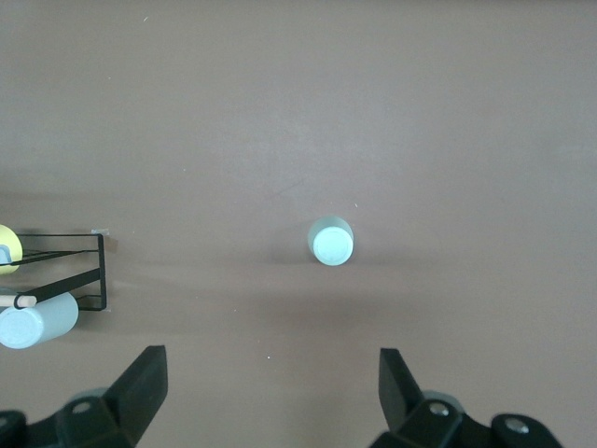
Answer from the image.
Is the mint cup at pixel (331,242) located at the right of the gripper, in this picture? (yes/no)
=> Yes
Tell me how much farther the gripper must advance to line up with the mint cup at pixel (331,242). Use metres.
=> Around 0.34 metres to go.
